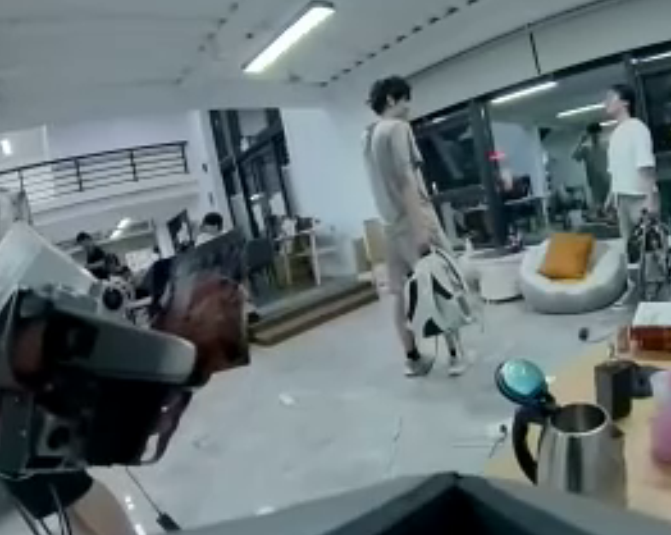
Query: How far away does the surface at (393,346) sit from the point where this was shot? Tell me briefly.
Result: 282 cm, roughly.
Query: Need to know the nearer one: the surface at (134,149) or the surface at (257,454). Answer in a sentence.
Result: That's the surface at (257,454).
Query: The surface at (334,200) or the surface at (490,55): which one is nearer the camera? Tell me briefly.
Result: Looks like the surface at (490,55).
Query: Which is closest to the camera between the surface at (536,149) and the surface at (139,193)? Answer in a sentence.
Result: That's the surface at (536,149).
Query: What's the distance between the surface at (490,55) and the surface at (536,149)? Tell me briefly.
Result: Roughly 103 cm.
